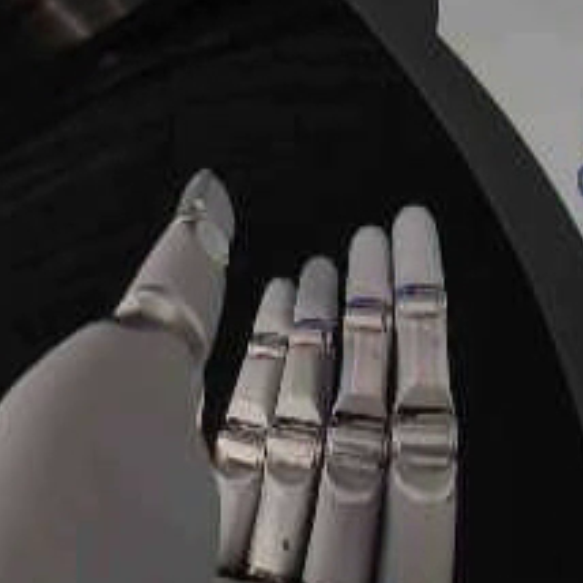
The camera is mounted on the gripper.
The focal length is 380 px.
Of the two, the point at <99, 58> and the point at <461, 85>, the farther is the point at <99, 58>.
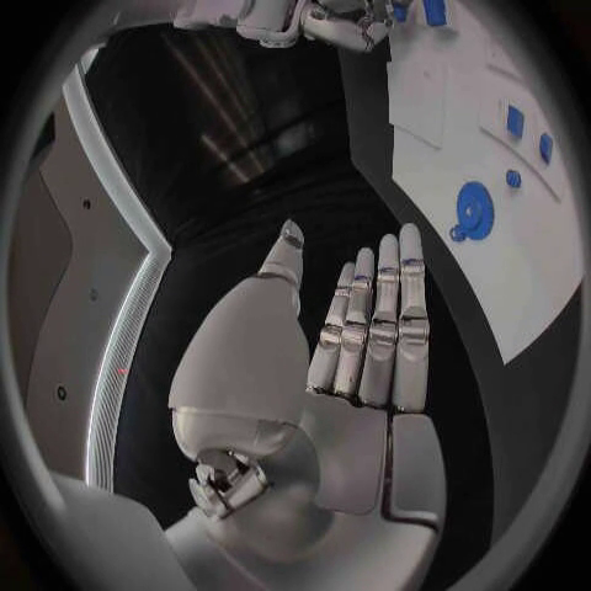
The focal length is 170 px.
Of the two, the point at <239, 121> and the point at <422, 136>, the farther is the point at <239, 121>.
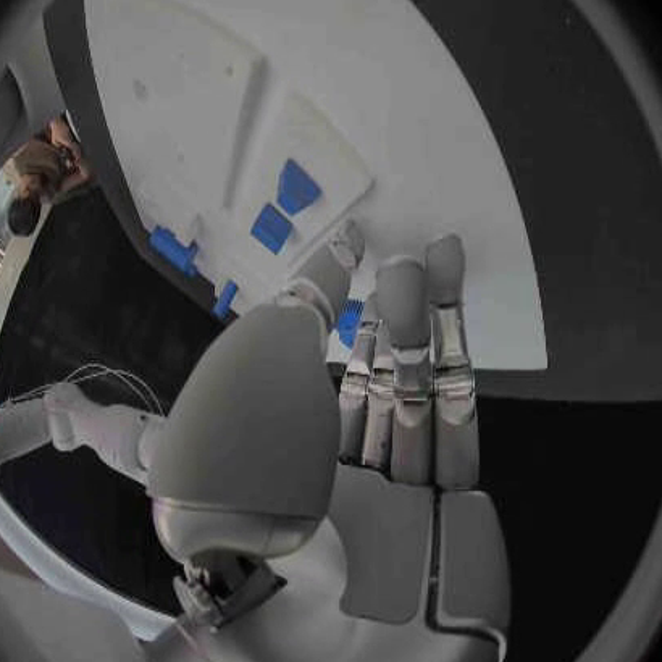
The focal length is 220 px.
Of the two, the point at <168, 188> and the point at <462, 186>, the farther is the point at <168, 188>.
